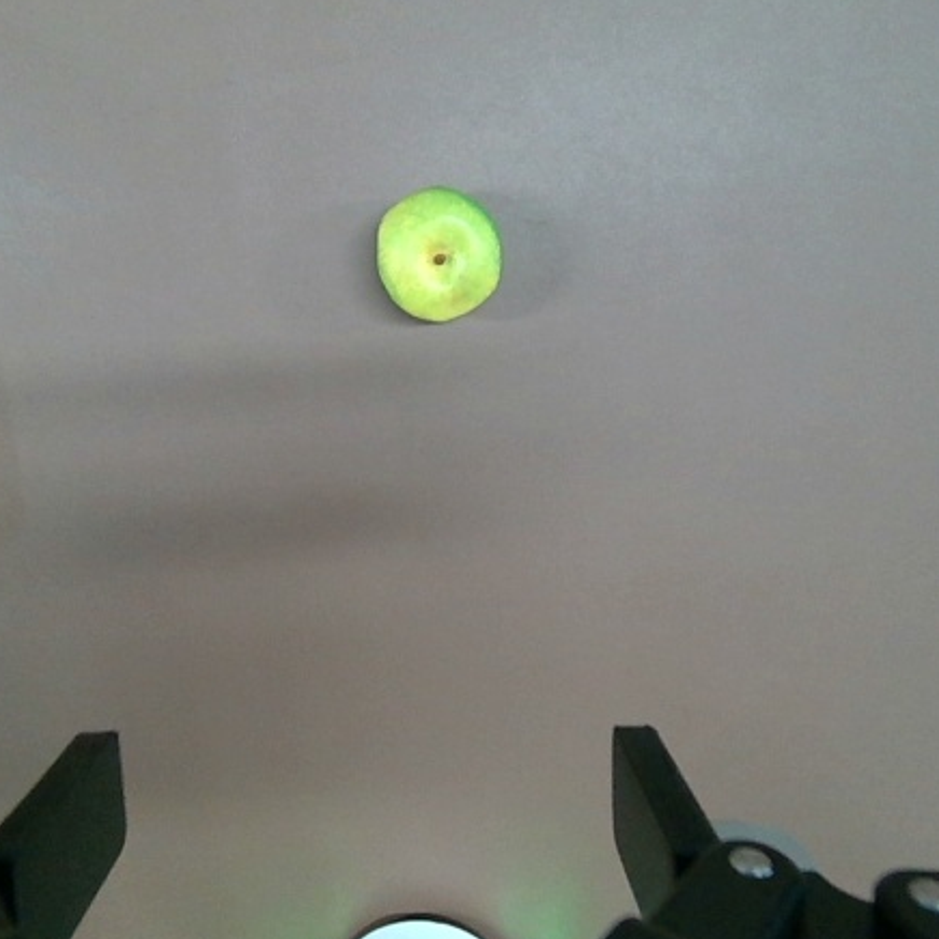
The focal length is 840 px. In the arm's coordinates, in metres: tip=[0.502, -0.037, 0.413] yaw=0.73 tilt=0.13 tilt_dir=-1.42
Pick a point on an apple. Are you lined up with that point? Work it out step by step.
Apple: at (440, 255)
Where the gripper would land: (445, 390)
Offset right in the image ≈ 0.000 m
Offset up in the image ≈ 0.091 m
Image right, in the arm's axes = (cos(yaw), sin(yaw)) = (cos(0.73), sin(0.73)) = (0.745, 0.667)
Image up, in the arm's axes = (-sin(yaw), cos(yaw)) = (-0.667, 0.745)
Move = offset right * image right + offset up * image up = 0.000 * (0.745, 0.667) + 0.091 * (-0.667, 0.745) = (-0.061, 0.068) m
Goal = tip + move = (0.502, -0.037) + (-0.061, 0.068) = (0.441, 0.031) m
Distance to move = sqrt((-0.061)^2 + 0.068^2) = 0.091 m
Lined up (within 0.02 m)? 0.091 >= 0.02, so no
